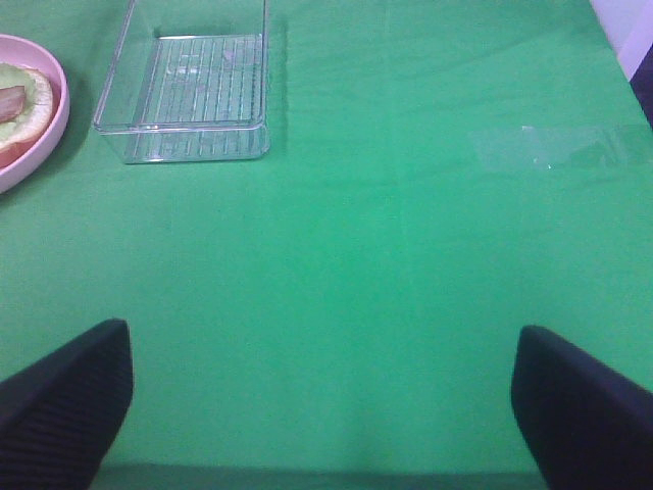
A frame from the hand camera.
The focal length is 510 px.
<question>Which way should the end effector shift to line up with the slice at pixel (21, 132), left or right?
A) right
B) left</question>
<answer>B) left</answer>
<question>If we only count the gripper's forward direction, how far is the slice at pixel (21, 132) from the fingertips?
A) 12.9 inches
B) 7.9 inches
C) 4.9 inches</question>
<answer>A) 12.9 inches</answer>
